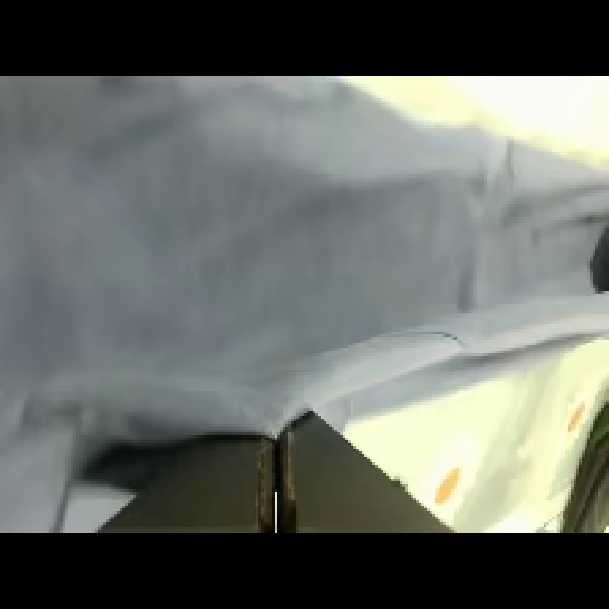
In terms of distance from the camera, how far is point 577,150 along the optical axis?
1.516 feet
